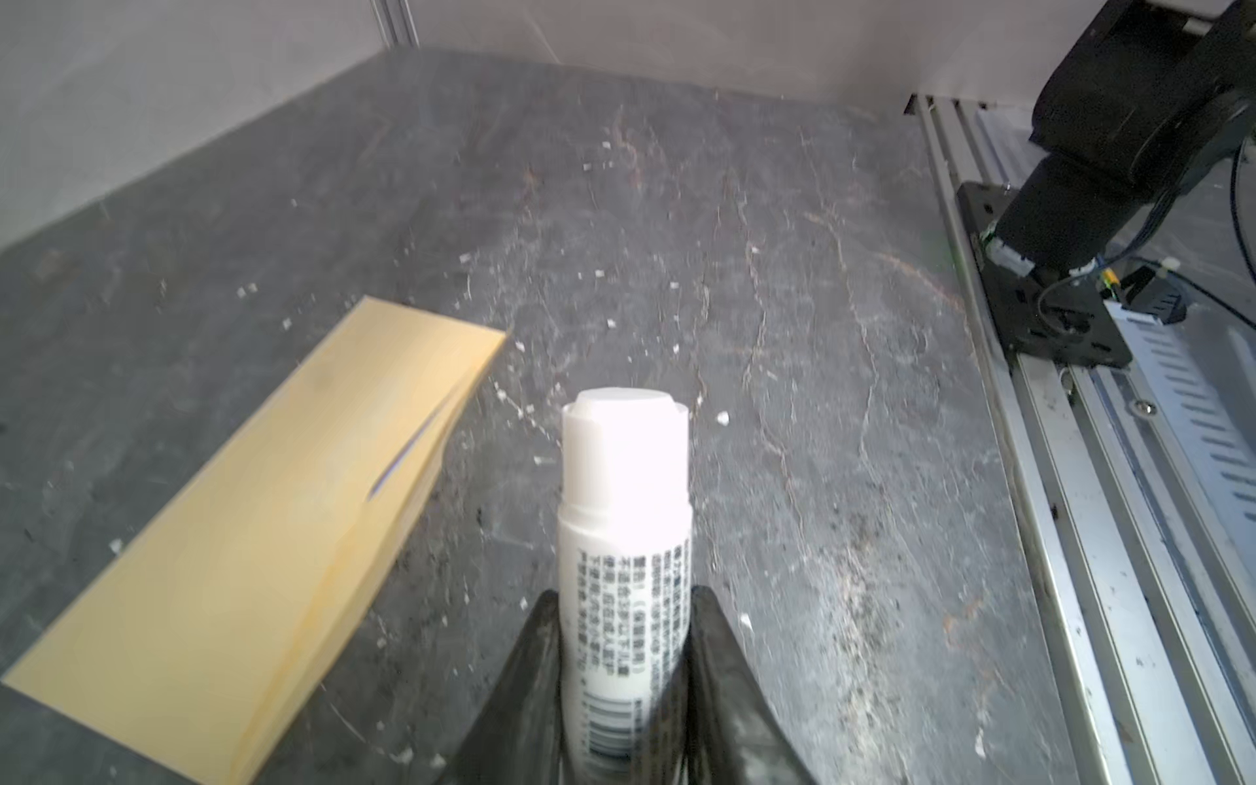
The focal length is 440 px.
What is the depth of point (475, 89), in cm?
53.8
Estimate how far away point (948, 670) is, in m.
0.18
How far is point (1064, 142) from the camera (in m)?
0.27
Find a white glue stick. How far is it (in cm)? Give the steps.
Pixel: (625, 513)
Opposite edges: (559, 585), (690, 587)
Size in pixels = √((690 − 559)² + (587 − 585)²) = 131 px
Actual size ≈ 2.3 cm
Depth = focal length × actual size / size in pixels = 440 × 2.3 / 131 = 7.7 cm
